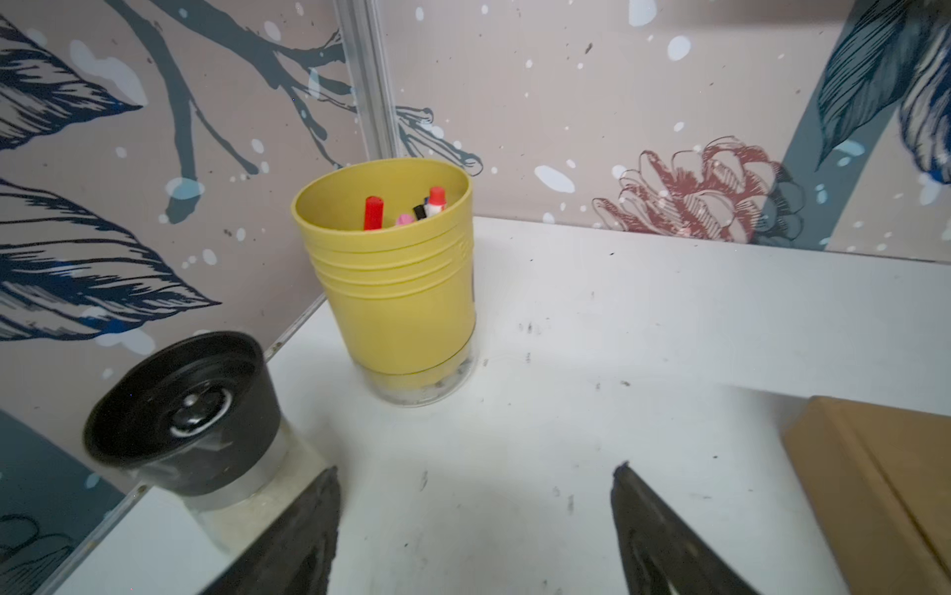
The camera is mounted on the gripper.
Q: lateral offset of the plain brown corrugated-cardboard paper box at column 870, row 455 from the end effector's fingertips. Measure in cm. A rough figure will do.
22 cm to the right, roughly.

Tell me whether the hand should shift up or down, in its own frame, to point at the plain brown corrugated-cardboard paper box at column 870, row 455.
Move down.

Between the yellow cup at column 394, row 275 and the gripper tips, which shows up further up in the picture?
The yellow cup at column 394, row 275 is further up in the picture.

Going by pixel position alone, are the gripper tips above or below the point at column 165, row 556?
The gripper tips appear above the point at column 165, row 556 in the shot.

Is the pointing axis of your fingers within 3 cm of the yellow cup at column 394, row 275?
Nope.

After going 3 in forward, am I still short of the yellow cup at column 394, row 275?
Yep.

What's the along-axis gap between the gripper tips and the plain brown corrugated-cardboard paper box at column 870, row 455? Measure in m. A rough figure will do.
Looks like 0.06 m.

